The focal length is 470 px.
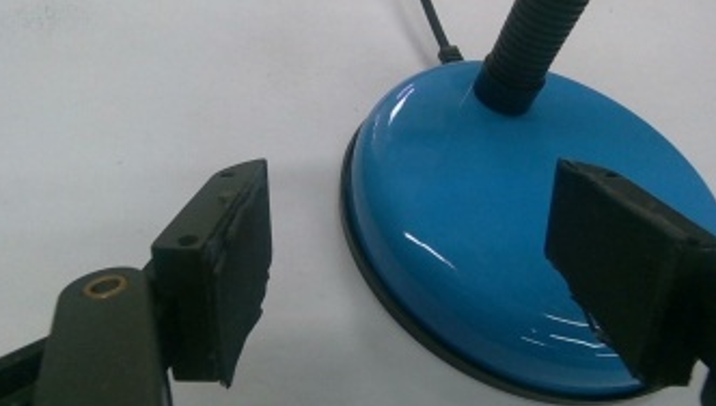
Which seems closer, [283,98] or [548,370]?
[548,370]

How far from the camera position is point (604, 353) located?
127mm

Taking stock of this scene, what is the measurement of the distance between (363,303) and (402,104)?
74mm

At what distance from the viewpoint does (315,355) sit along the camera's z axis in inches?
5.24

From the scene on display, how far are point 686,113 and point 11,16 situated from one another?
1.112 ft

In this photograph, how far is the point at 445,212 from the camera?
0.144 meters

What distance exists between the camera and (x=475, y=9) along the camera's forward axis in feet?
0.925

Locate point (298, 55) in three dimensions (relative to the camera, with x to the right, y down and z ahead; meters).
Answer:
(-0.028, -0.071, 0.222)

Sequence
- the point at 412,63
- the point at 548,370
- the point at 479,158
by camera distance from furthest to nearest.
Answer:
the point at 412,63 > the point at 479,158 > the point at 548,370

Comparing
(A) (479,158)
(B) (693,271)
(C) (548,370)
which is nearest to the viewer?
(B) (693,271)

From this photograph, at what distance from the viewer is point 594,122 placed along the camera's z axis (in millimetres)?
184

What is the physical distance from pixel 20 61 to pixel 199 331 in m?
0.183

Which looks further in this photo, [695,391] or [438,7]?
[438,7]

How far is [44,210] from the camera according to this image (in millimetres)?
147

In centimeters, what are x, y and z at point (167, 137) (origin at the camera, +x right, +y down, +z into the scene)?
(-7.2, -2.5, 17.5)

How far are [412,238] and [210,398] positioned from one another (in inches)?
2.72

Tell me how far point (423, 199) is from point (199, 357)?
0.300 ft

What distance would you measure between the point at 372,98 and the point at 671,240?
15.5 cm

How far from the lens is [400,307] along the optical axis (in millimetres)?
142

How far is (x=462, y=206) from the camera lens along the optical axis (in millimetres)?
146

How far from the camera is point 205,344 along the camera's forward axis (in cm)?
6.7

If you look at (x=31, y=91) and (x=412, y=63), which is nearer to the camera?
(x=31, y=91)

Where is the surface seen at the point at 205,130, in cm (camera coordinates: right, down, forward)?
(-5.9, -2.8, 18.0)
